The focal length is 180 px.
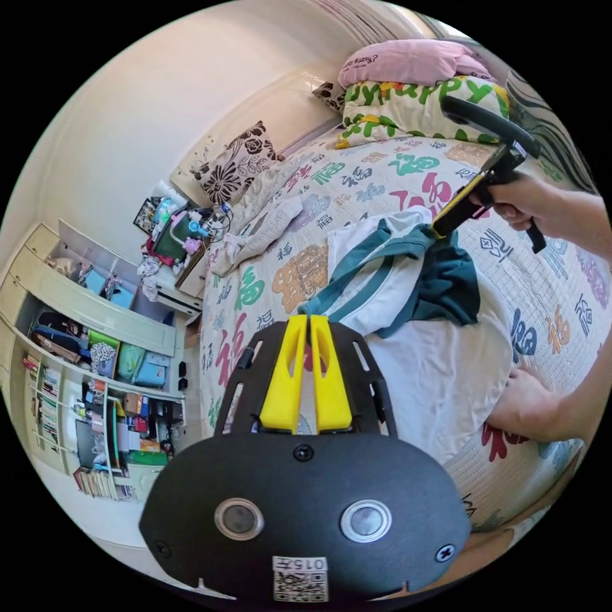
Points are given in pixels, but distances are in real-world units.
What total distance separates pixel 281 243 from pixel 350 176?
31.2 centimetres

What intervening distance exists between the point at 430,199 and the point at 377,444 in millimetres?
424

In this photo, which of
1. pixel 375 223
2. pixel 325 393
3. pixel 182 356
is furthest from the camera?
pixel 182 356

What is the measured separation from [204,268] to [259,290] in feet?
2.995

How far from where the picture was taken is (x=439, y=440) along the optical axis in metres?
0.149

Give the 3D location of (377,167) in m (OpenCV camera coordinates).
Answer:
(0.204, -0.423, 0.402)

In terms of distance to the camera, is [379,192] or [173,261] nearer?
[379,192]

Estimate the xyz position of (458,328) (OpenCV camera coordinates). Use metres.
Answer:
(0.194, 0.022, 0.183)

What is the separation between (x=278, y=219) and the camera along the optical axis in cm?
49.6

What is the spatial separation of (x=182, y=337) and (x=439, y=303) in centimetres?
230.1

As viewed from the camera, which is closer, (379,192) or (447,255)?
(447,255)

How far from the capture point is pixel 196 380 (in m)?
1.373

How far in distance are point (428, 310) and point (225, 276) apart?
27.56 inches

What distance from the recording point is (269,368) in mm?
80

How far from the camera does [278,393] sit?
0.070 m

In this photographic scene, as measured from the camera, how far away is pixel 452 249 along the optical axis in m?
0.200

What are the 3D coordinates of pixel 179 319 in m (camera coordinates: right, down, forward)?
(-1.578, 0.089, 1.851)

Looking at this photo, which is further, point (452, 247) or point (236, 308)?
point (236, 308)

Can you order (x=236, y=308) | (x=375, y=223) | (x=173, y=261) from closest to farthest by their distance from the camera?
(x=375, y=223)
(x=236, y=308)
(x=173, y=261)

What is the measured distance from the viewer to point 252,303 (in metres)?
0.473

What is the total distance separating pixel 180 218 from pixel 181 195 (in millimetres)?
420

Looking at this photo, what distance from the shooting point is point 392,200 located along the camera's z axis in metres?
0.330

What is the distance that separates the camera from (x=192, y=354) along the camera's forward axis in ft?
5.131
